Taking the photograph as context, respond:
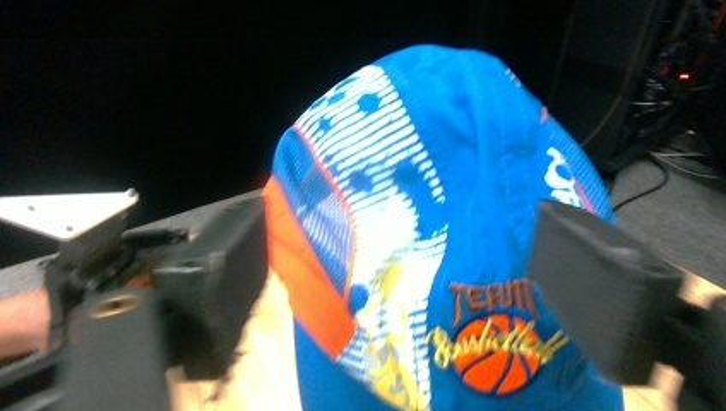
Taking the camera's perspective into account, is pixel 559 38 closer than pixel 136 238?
No

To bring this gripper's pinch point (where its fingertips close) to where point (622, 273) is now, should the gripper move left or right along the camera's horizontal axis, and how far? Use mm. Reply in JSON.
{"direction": "right", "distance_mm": 38}

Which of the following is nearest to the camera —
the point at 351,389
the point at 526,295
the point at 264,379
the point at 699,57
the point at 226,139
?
the point at 526,295

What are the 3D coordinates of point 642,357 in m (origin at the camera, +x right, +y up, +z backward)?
(0.052, -0.028, -0.068)

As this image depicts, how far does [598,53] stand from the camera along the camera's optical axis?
1235 millimetres

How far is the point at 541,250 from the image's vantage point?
0.296ft

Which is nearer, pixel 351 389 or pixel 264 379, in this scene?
pixel 351 389

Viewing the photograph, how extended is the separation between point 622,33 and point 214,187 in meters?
1.398

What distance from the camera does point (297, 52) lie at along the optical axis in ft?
3.731

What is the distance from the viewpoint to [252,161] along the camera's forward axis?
4.173 ft

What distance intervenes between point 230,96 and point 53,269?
93.3 centimetres

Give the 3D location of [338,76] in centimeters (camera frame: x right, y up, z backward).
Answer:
(-8.0, 42.8, -123.5)

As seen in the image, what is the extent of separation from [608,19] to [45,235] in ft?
4.838

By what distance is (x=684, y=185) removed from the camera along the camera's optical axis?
1.486 metres

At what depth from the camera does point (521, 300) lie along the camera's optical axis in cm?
12.6

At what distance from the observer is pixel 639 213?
138.0 cm

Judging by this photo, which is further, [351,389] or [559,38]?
[559,38]

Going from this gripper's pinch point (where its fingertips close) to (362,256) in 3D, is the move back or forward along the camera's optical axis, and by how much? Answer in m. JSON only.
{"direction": "forward", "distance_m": 0.037}

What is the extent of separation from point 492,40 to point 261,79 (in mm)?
840

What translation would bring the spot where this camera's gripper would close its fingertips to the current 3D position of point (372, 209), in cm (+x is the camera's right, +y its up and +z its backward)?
(-0.5, 0.5, -4.2)

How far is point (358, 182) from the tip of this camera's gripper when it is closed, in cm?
5.0

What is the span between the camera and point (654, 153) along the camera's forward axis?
1.685 m

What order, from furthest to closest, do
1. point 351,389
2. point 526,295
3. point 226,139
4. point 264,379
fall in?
point 226,139
point 264,379
point 351,389
point 526,295

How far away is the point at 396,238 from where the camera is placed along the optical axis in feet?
0.484

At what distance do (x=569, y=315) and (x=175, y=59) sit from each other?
115.6cm

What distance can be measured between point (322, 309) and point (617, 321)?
0.363 ft

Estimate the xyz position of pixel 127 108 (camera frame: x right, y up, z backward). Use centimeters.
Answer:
(-64.6, 26.5, -101.7)
